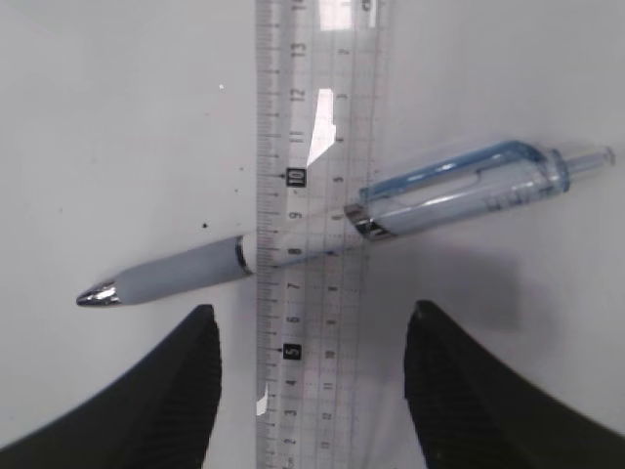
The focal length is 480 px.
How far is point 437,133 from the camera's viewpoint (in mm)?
127

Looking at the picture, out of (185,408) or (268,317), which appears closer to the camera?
(185,408)

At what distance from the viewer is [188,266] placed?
138 mm

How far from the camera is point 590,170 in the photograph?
0.122m

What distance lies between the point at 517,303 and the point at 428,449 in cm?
4.9

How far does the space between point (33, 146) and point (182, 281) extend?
0.207ft

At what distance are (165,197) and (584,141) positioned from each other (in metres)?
0.115

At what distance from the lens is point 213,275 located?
0.138 m

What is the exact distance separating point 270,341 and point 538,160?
0.293ft

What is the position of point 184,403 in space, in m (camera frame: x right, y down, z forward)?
(-0.024, 0.035, 0.090)

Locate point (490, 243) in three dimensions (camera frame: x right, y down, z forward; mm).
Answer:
(47, 8, 129)

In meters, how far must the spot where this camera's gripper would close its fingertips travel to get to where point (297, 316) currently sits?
0.021

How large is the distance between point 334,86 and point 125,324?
97mm

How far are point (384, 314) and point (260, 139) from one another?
61 millimetres

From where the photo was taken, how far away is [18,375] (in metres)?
0.162

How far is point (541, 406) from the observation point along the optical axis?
0.074m

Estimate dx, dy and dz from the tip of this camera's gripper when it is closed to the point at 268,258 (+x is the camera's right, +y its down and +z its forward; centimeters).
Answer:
(-1.2, -1.3, 1.7)

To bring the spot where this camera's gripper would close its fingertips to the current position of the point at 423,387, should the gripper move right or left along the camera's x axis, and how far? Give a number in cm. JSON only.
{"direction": "right", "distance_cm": 2.5}

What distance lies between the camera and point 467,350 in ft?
0.301

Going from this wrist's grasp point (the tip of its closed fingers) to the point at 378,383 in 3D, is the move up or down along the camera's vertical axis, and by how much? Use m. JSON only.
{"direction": "down", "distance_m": 0.023}

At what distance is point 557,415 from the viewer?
0.071m

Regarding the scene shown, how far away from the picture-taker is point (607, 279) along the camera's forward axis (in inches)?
4.94

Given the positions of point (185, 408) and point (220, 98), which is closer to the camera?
point (185, 408)

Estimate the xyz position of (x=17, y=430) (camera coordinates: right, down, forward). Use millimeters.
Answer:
(-102, 74, 165)

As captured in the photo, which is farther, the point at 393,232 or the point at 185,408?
the point at 393,232
